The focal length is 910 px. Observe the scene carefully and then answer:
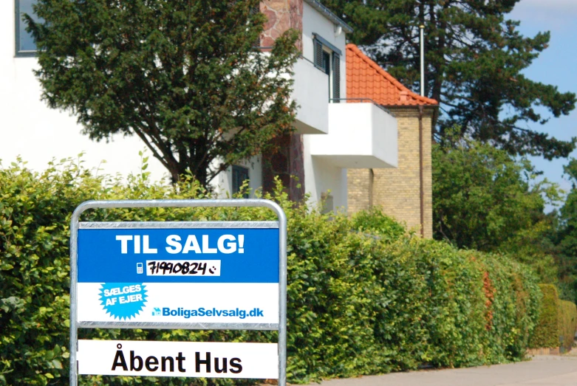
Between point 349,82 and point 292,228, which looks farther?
point 349,82

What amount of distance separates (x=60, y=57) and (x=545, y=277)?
5082 cm

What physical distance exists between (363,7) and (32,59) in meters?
35.7

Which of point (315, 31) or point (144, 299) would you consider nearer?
point (144, 299)

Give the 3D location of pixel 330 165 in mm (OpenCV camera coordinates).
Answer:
(1179, -765, 25406)

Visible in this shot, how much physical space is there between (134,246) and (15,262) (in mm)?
2613

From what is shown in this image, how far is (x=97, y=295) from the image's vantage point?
519cm

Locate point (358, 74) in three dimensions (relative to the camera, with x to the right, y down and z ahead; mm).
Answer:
(2577, -4340, 33312)

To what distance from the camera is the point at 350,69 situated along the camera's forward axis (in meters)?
33.2

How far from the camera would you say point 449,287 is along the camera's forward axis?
57.6 ft

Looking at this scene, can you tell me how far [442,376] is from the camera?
51.5ft

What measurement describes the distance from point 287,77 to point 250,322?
42.7ft

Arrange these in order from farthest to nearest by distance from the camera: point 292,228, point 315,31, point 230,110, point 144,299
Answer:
point 315,31, point 230,110, point 292,228, point 144,299

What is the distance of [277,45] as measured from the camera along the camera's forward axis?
14367 mm

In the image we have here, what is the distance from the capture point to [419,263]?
16156 mm

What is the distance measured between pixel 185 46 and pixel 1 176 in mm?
6539

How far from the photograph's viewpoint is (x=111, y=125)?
14.1 metres

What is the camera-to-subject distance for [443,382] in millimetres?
14250

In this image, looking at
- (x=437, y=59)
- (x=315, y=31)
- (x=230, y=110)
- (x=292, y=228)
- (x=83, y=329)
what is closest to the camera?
(x=83, y=329)

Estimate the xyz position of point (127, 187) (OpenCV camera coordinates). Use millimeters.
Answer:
(-1625, -52, 9156)

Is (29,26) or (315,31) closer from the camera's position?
(29,26)

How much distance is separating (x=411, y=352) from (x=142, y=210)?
850cm

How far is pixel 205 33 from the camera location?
1350cm
